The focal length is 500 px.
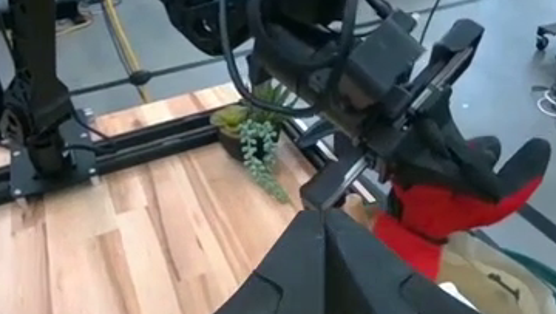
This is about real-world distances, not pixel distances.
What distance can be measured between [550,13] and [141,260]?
138.80 inches

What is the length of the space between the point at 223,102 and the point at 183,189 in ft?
0.789

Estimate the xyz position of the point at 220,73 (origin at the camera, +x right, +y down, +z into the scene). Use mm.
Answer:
(-346, -498, 2965)

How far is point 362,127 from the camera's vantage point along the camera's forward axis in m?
0.351

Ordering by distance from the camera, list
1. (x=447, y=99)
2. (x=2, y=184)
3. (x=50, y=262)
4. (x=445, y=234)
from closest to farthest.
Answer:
(x=447, y=99), (x=445, y=234), (x=50, y=262), (x=2, y=184)

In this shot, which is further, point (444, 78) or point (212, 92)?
point (212, 92)

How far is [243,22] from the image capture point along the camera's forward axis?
0.378 meters

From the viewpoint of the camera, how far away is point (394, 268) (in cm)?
7.7

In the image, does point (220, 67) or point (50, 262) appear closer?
point (50, 262)

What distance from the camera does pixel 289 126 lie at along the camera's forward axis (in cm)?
81.7

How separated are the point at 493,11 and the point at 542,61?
0.775m

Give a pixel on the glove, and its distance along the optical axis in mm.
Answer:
(448, 208), 380 mm

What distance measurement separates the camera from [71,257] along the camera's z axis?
639 mm

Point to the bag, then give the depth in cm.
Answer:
[508, 290], 42.7 cm

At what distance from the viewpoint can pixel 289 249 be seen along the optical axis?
83 millimetres

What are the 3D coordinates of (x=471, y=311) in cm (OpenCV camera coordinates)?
(2.5, 2.0, 6.4)

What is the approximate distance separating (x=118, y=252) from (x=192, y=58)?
263.5 cm

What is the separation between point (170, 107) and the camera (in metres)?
0.927

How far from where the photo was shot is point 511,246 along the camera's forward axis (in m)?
1.741
